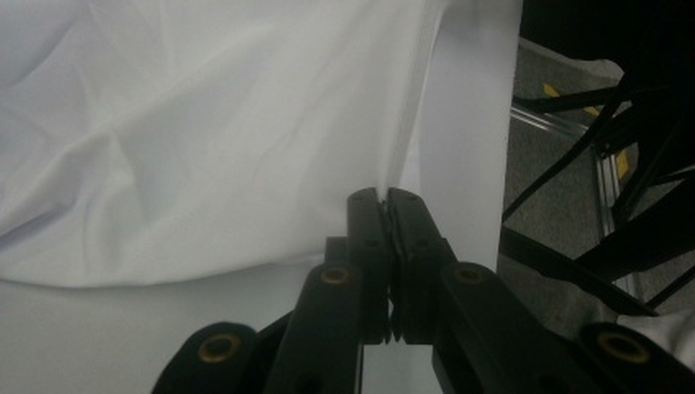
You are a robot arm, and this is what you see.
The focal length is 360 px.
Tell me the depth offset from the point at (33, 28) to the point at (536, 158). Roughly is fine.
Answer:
I'd say 97 cm.
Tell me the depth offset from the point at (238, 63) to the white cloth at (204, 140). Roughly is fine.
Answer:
I'd say -3 cm.
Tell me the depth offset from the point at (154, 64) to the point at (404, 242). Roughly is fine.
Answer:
I'd say -6 cm.
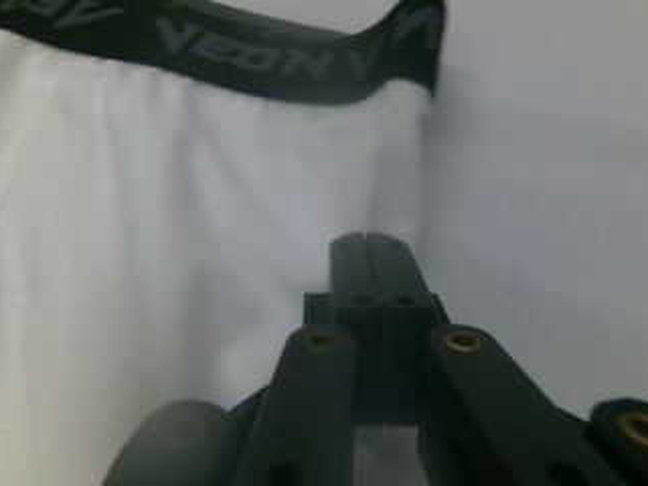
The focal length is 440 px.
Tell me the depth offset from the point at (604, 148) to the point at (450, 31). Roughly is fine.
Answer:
I'd say 3 cm.
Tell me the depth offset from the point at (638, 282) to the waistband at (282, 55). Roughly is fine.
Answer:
I'd say 3 cm.
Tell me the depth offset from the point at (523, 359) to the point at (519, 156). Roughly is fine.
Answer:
I'd say 3 cm.
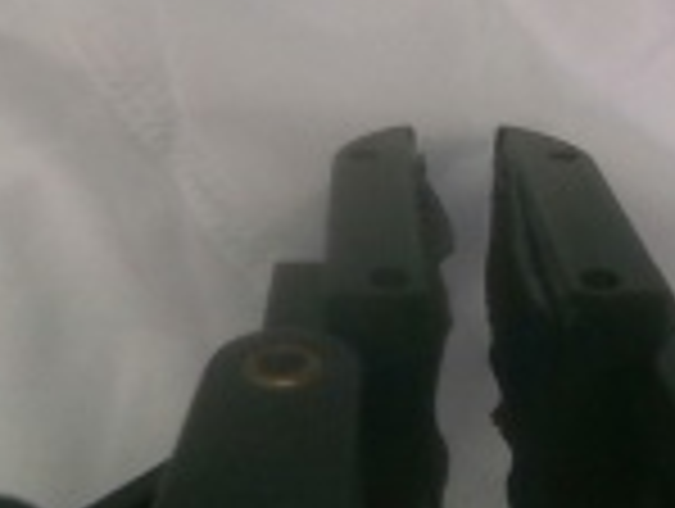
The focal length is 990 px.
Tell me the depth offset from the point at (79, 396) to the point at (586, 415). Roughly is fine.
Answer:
I'd say -5 cm.
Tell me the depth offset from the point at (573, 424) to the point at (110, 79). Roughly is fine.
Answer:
I'd say 6 cm.
